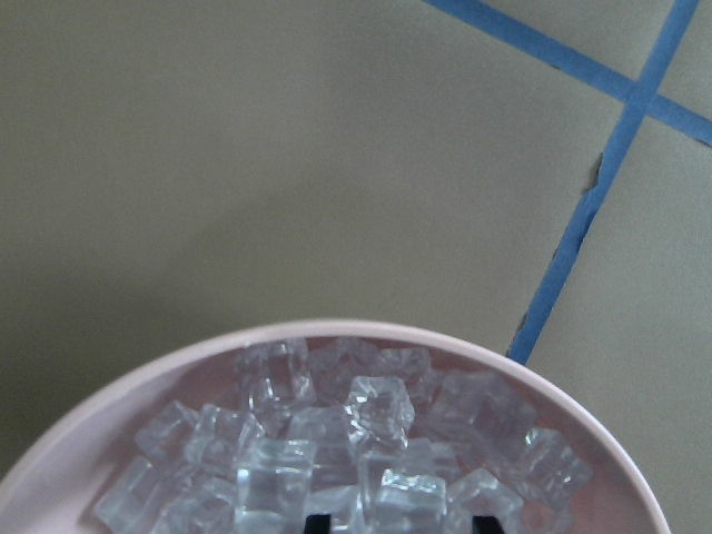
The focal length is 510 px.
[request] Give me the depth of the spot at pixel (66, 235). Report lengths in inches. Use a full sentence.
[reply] Measured from the camera, the spot at pixel (66, 235) is 8.4 in away.
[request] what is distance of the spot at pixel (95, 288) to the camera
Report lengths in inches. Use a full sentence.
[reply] The distance between the lens and the spot at pixel (95, 288) is 8.6 in.
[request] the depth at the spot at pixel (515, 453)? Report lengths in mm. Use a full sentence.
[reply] In camera coordinates, the spot at pixel (515, 453) has a depth of 168 mm.
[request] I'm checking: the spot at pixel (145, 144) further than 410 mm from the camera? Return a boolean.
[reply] False
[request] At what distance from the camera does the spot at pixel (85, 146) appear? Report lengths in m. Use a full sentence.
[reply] From where the picture was taken, the spot at pixel (85, 146) is about 0.210 m away.
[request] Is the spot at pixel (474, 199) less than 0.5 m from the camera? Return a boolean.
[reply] True
